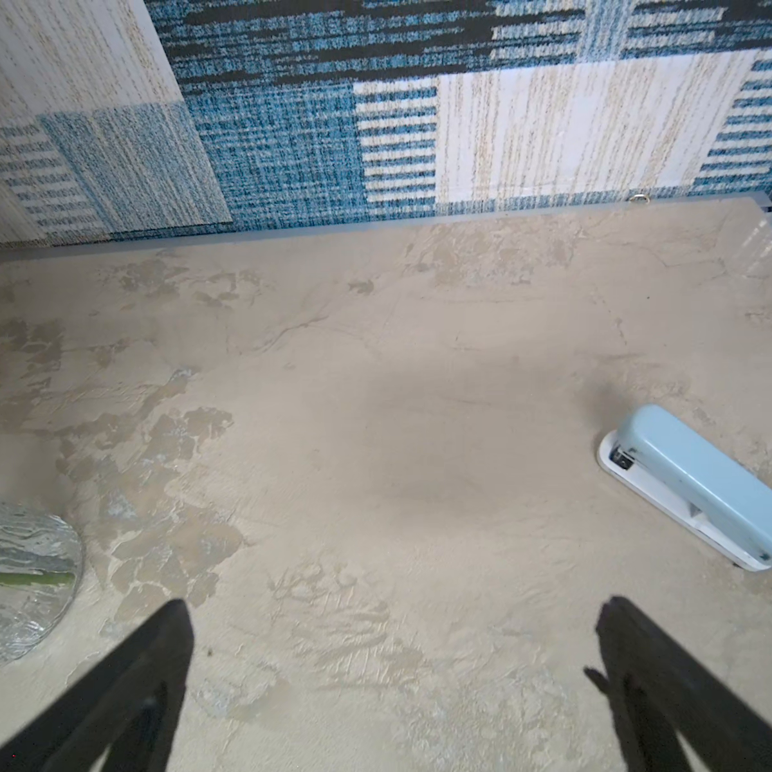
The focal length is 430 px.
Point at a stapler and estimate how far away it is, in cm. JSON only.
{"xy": [713, 487], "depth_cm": 23.7}
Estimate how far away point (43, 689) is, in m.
0.24
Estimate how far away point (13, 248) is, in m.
0.44
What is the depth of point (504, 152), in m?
0.41
